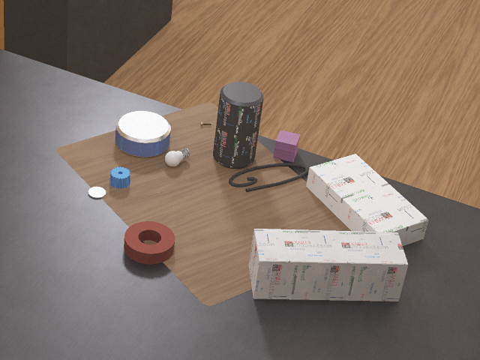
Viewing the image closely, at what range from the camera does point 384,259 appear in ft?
4.97

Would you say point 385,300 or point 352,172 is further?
point 352,172

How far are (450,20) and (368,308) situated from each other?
2.63 meters

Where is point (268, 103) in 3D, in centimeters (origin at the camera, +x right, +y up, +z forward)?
(8.7, 23.0, 343.4)

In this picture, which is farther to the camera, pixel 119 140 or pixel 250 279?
pixel 119 140

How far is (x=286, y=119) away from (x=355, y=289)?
1.87 meters

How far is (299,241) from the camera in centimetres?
152.3

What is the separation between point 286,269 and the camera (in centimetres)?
149.7

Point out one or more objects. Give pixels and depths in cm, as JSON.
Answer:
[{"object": "bulb", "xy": [176, 157], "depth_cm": 172.9}]

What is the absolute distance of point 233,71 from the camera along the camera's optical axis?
140.21 inches

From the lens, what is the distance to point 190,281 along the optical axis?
5.044ft

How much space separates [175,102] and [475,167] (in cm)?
90.2

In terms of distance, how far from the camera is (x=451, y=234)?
1.69m

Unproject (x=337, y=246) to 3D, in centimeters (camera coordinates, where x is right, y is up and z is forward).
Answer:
(13.1, -8.9, 152.5)

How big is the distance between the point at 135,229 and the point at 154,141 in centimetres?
20.1

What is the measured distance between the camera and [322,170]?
5.621 feet

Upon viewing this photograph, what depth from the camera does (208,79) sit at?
3.51 metres
